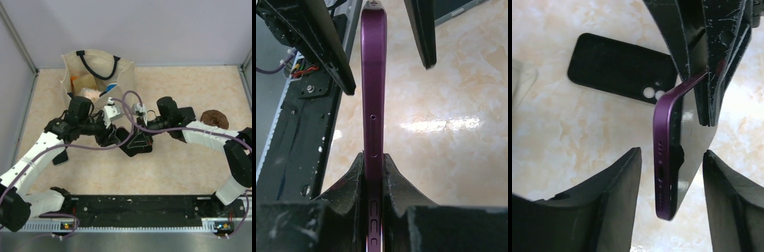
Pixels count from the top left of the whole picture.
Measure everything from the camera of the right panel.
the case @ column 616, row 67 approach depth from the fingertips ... 19.6 centimeters
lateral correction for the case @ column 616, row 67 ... 7.8 centimeters left
